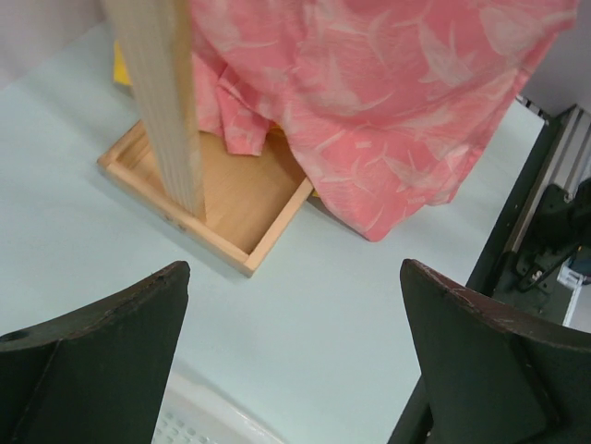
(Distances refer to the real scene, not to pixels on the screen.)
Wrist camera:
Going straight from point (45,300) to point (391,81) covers 19 in.
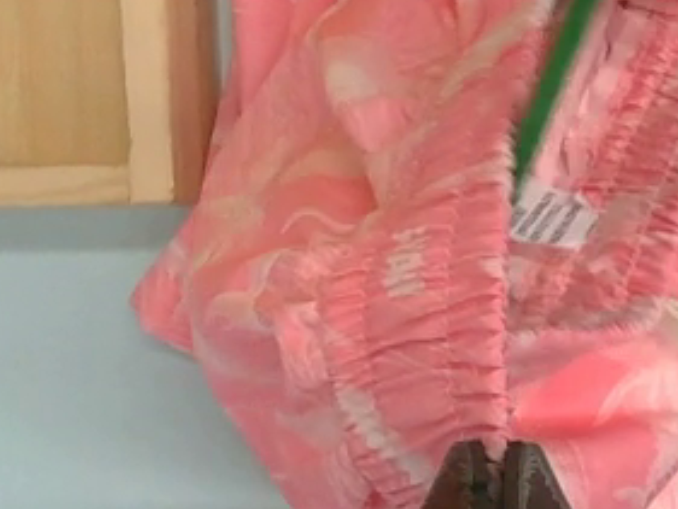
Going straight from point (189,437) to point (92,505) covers 2 in.
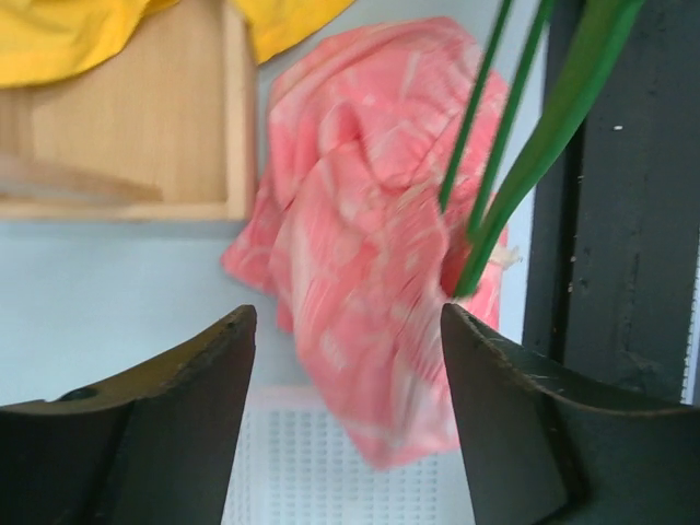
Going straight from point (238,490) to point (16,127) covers 16 in.
